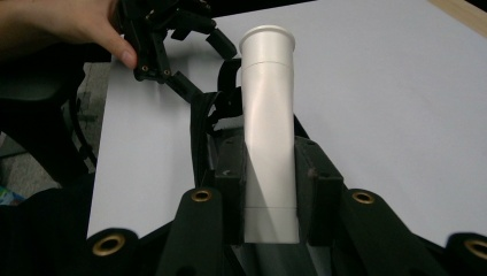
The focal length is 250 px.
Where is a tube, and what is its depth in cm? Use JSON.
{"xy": [268, 115], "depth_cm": 9.7}
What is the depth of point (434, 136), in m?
0.24
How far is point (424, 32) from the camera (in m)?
0.35
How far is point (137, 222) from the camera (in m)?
0.21
